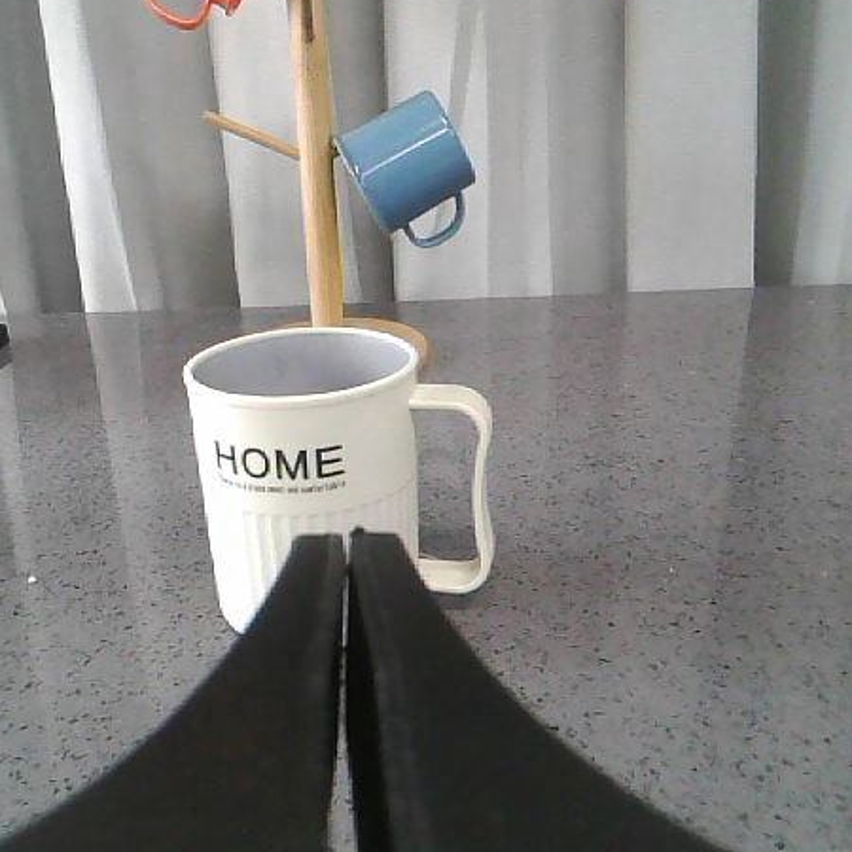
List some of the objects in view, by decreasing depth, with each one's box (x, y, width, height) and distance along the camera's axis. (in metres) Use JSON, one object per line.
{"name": "blue mug", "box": [335, 91, 140, 157], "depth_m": 0.559}
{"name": "white mug", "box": [184, 328, 310, 304], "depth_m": 0.294}

